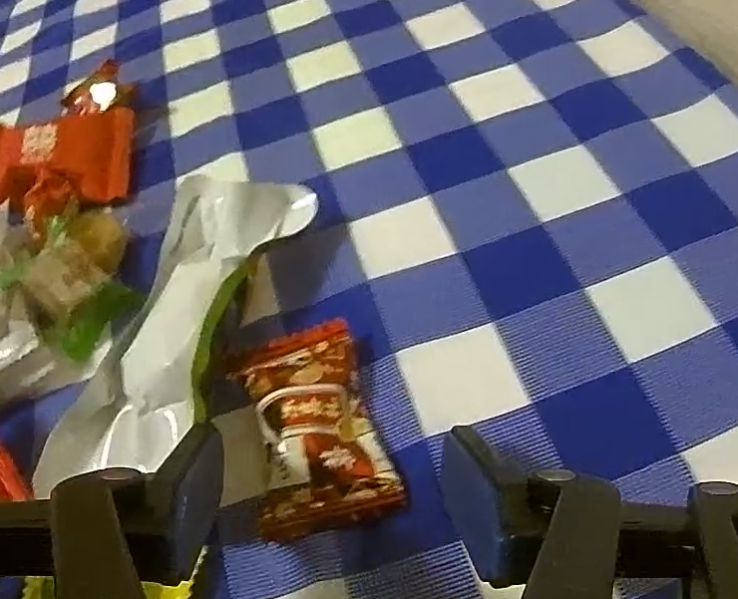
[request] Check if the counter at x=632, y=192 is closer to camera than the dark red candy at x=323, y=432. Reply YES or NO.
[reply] NO
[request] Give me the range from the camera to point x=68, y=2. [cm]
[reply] 42.3
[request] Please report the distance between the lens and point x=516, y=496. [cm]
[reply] 10.0
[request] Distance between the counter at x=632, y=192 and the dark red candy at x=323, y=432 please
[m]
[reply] 0.121
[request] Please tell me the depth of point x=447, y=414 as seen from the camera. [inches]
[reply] 7.3
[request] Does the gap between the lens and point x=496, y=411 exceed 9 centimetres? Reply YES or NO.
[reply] YES
